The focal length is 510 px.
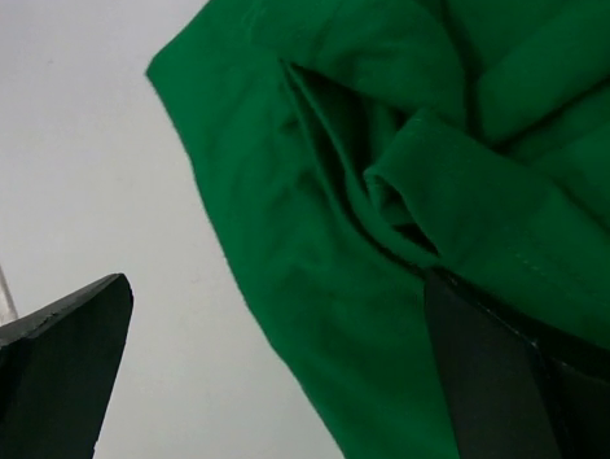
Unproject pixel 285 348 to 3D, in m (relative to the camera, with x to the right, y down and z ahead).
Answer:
(-0.008, 0.045, 0.197)

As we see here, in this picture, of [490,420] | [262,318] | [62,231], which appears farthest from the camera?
[62,231]

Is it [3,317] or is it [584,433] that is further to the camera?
[3,317]

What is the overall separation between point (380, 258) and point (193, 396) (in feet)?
0.579

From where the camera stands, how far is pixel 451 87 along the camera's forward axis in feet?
0.456

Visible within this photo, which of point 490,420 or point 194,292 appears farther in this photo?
point 194,292

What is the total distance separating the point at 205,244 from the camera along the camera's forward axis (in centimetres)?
25.9

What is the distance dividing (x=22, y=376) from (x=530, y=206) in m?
0.121

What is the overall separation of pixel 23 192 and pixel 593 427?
404 mm

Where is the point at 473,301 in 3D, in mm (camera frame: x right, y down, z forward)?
(37, 16, 114)

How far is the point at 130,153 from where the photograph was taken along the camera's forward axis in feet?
0.931

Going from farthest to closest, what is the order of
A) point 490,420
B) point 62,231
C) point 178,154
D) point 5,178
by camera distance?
point 5,178
point 62,231
point 178,154
point 490,420

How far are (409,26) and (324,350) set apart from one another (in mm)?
113

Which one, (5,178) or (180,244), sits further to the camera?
(5,178)

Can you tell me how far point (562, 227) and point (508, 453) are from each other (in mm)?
62

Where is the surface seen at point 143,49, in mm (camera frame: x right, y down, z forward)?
(-84, -93, 260)

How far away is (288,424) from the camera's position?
24.7 cm

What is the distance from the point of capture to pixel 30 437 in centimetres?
9.3

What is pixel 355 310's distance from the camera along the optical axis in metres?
0.177

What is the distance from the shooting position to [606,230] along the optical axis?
14.0cm

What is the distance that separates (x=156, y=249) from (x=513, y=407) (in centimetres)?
23.0

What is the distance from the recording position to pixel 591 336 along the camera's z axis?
0.129 metres

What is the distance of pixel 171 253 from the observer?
27.8 centimetres
